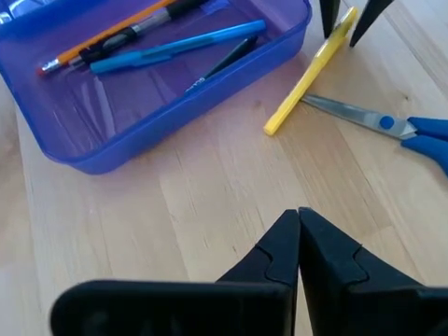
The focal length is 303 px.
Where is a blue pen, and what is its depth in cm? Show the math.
Position in the image: (179, 47)
Edge pixels: (91, 70), (265, 27)
Apparent size = √((265 - 91)² + (70 - 27)²) = 179 px
Real size ≈ 15.0 cm
Depth = focal length × real size / apparent size = 303 × 15.0 / 179 = 25.4 cm
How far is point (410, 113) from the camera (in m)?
0.236
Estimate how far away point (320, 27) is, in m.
0.270
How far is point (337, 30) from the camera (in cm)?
25.5
